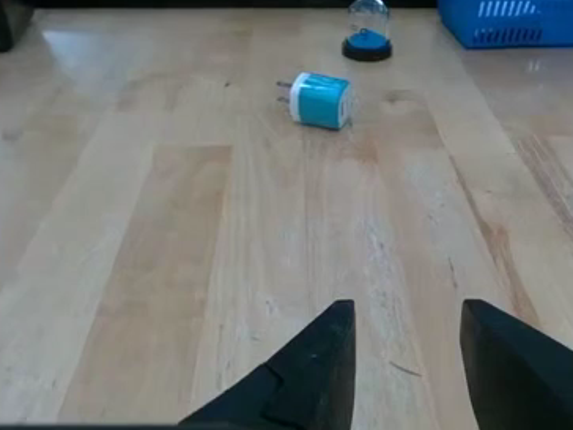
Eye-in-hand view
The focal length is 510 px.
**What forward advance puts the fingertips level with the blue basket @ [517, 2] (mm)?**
Still 390 mm.

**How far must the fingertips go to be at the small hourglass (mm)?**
I'd put it at 388 mm.

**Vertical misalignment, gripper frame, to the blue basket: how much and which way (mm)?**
Moving 89 mm up aligns it.

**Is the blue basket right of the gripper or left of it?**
The answer is right.

